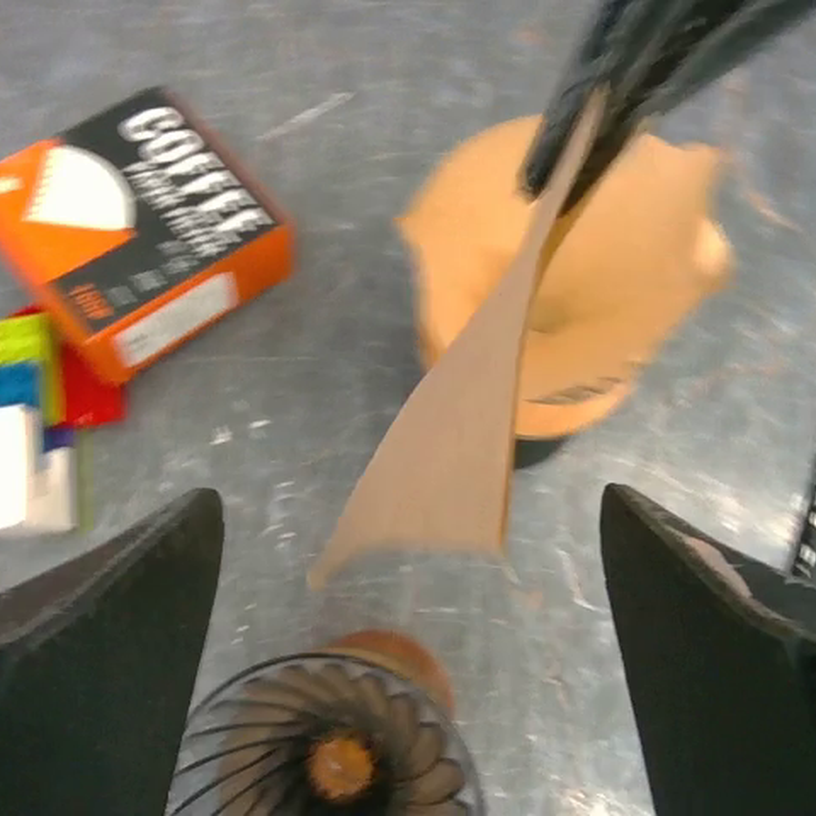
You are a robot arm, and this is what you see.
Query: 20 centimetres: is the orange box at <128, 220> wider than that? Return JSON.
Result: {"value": false}
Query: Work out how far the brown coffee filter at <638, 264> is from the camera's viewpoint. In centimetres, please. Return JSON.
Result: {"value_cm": 27.1}
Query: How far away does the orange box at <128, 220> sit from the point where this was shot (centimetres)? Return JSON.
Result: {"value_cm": 42.2}
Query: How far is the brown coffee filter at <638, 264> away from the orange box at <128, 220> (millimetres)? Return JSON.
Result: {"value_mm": 296}
